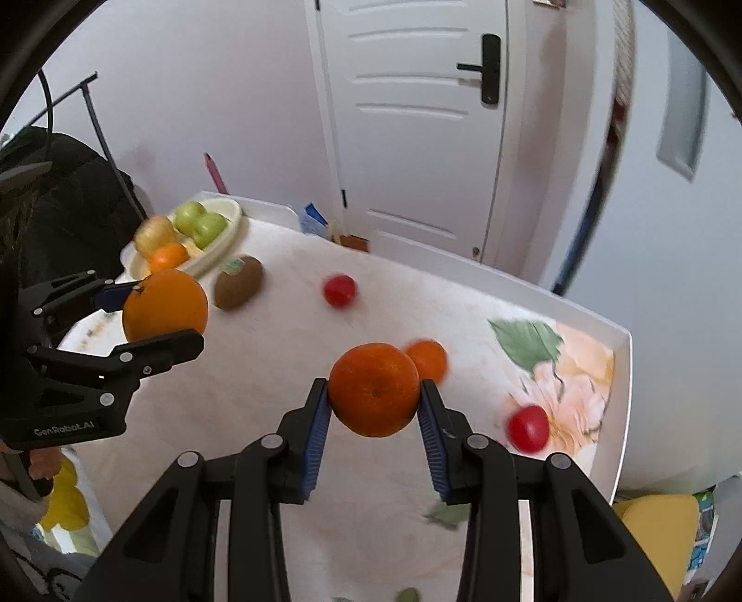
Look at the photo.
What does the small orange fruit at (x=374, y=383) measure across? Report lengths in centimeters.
3.6 centimeters
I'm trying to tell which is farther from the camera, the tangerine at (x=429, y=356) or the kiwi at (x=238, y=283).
the kiwi
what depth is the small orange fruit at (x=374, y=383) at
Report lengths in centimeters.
10.2 centimeters
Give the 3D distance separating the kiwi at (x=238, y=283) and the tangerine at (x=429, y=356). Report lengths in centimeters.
18.9 centimeters
